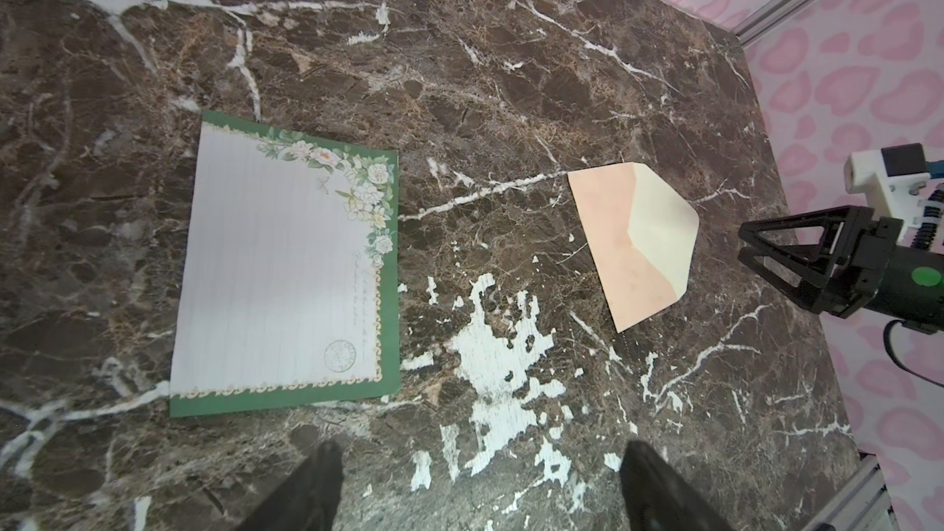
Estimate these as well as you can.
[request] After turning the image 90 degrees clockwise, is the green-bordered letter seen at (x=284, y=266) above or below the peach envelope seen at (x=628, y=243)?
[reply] above
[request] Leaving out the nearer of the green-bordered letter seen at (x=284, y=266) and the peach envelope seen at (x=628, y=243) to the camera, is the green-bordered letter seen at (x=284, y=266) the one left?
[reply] no
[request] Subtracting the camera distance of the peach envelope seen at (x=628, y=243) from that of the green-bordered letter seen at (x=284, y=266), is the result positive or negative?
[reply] negative
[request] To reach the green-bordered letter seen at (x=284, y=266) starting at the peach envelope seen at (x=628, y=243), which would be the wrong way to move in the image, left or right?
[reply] right
